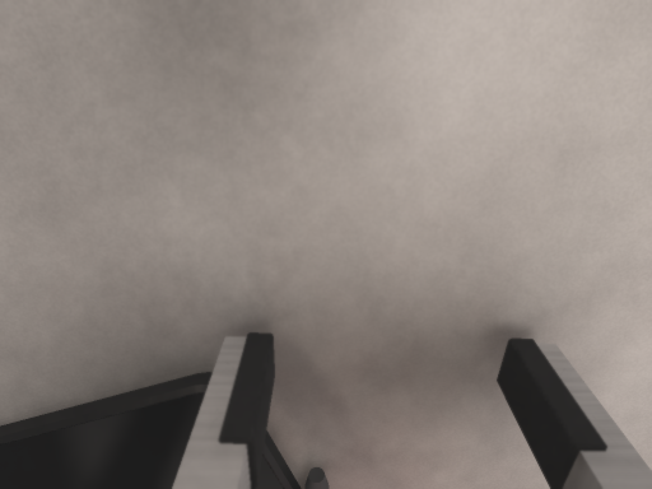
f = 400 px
distance from camera to point (271, 15) in inches? A rough figure will do. -> I'd say 3 inches.
Is it the case that point (87, 354) lies farther from the camera than point (288, 5)? -> Yep
Looking at this photo, is point (283, 348) farther from the camera than point (378, 177)? -> Yep
How much distance separates the camera from point (106, 172) in inches? A rough figure will do. -> Roughly 4 inches.
